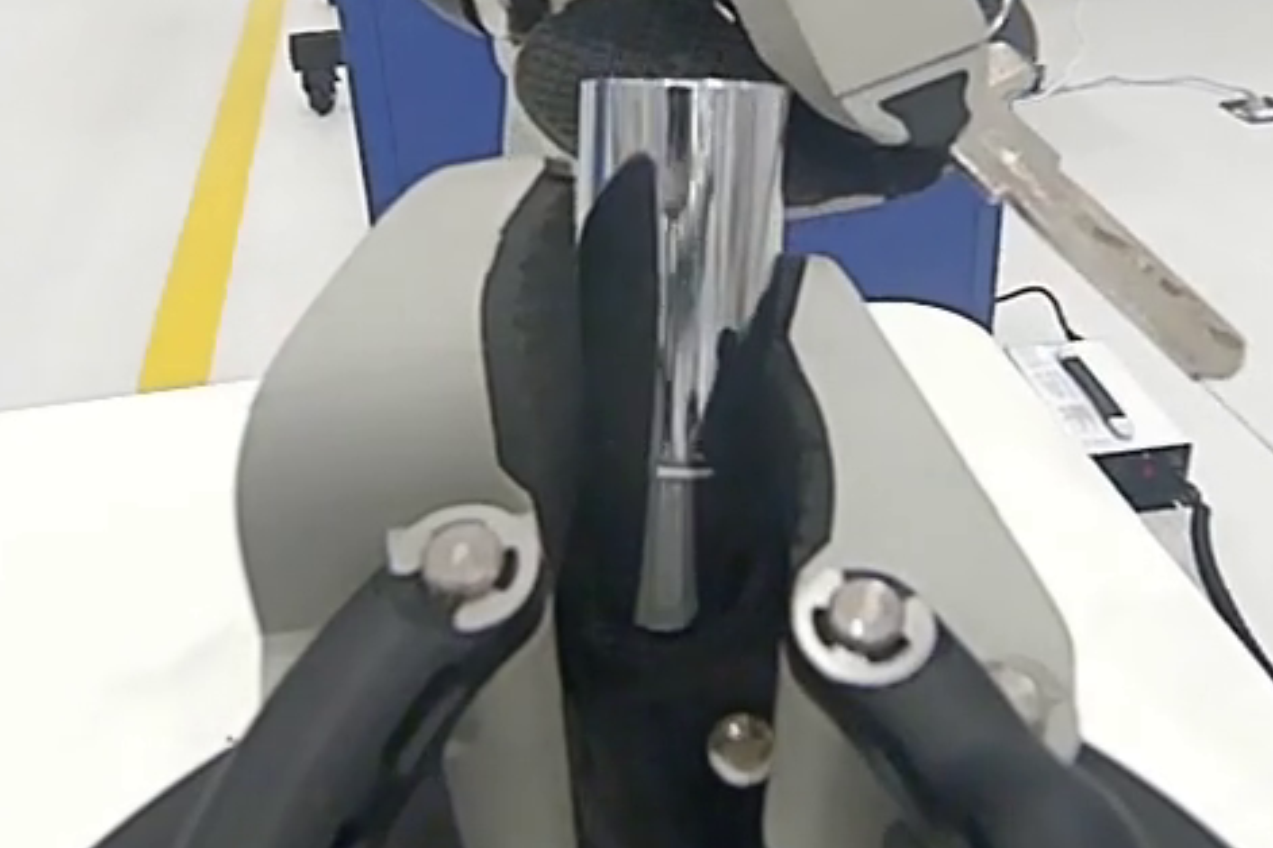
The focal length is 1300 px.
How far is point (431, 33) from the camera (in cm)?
110.6
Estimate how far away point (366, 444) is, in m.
0.096
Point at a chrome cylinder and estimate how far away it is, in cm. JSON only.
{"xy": [677, 295], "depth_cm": 11.8}
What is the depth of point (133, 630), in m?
0.475
